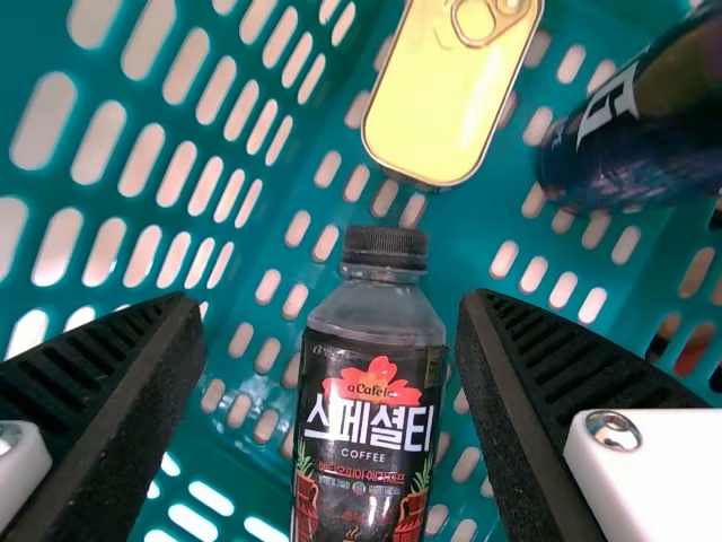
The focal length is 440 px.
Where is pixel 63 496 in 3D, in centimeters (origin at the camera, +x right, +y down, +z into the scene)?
(-4.2, 3.2, 6.1)

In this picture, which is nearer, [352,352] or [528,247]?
[352,352]

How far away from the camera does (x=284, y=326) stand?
9.93 inches

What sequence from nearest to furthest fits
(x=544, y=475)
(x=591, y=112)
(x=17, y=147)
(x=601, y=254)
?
(x=544, y=475) < (x=17, y=147) < (x=591, y=112) < (x=601, y=254)

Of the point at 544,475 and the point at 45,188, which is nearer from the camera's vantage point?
the point at 544,475

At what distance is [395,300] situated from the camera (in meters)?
0.188

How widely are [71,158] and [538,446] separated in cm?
13.2

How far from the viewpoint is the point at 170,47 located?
0.132 metres

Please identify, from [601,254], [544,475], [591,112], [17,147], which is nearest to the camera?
[544,475]

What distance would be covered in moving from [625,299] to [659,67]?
146 millimetres

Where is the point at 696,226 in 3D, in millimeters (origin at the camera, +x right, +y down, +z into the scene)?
(164, -18, 213)

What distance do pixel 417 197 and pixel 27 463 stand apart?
209mm

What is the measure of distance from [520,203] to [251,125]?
146 mm

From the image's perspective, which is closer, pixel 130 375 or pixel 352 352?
pixel 130 375

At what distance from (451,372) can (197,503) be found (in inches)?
5.73

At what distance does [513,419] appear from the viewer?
7.7cm

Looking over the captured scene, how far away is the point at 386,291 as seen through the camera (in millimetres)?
191

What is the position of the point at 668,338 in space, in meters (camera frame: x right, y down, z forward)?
(0.140, 0.034, 0.199)

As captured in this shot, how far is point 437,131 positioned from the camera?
0.193 m

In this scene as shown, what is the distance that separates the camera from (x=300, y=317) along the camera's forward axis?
0.251 m

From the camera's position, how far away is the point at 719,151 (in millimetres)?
114

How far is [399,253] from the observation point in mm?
189

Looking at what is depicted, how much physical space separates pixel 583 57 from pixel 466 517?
0.853 ft
